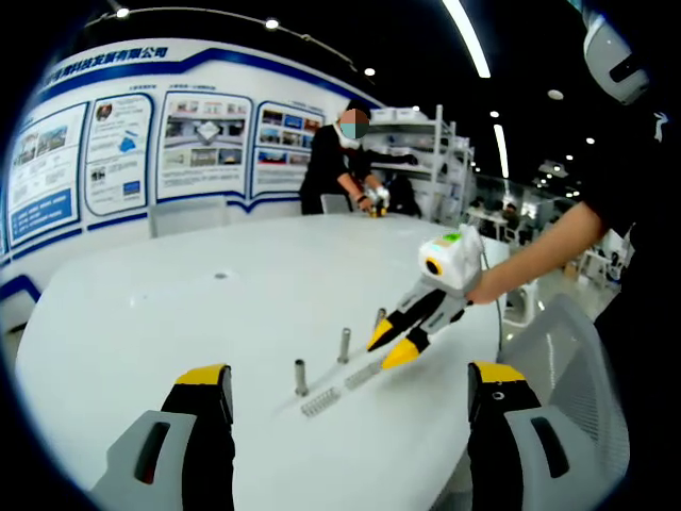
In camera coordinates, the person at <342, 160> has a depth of 147cm.
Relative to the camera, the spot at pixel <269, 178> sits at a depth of 227cm.
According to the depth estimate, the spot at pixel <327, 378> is 28cm from the camera.
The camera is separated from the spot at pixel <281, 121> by 210cm.
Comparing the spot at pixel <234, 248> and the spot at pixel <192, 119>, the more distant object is the spot at pixel <192, 119>.
